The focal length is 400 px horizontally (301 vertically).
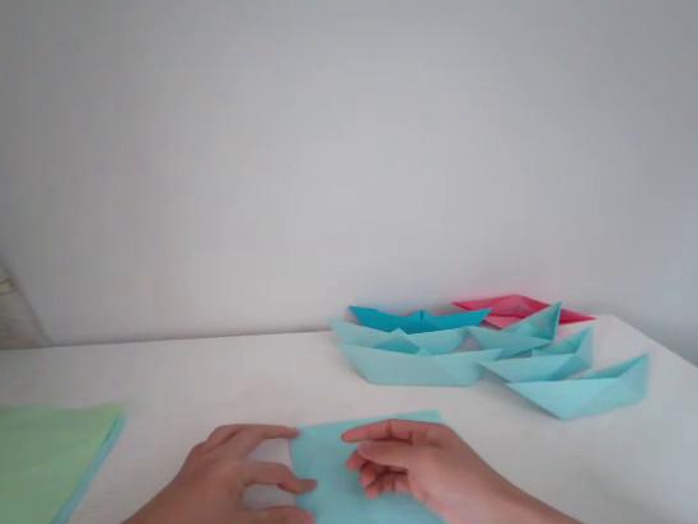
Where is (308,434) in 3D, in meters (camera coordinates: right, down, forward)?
(-0.038, 0.216, 0.353)

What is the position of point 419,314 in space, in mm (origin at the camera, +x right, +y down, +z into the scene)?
(100, 100, 556)

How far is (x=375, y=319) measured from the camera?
1.772 ft

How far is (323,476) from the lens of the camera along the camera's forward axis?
0.306 meters

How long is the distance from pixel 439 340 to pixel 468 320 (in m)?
0.074

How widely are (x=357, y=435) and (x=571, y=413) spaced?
0.748 ft

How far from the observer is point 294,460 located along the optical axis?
1.066ft

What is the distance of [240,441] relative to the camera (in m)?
0.298

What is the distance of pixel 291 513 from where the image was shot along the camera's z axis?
10.33 inches

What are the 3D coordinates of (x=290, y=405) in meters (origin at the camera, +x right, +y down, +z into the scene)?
(-0.062, 0.199, 0.396)

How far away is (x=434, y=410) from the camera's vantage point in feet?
1.260

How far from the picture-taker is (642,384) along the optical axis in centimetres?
41.5

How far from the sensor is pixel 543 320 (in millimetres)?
506

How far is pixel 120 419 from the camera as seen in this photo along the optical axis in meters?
0.370
